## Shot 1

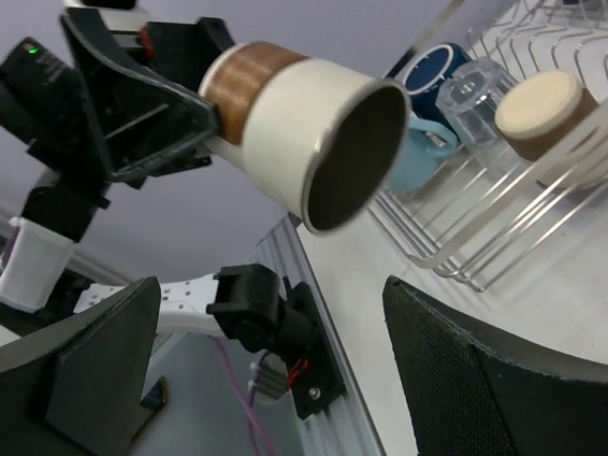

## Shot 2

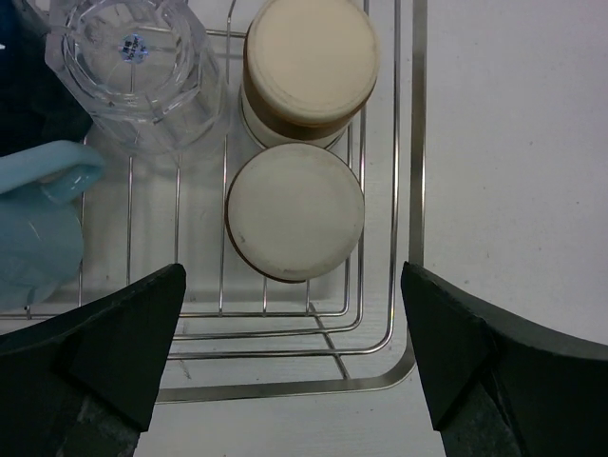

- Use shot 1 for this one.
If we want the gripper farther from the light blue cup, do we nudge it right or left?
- left
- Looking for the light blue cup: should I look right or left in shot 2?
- left
